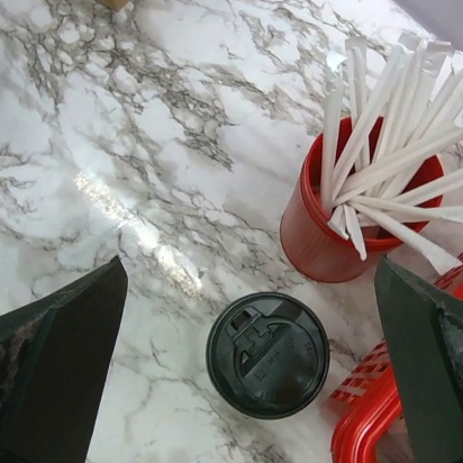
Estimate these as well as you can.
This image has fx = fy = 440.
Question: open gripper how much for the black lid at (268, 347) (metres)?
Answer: 0.088

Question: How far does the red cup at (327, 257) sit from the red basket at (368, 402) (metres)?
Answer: 0.180

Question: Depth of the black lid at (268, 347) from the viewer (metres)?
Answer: 0.315

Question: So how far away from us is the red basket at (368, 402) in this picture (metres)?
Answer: 0.199

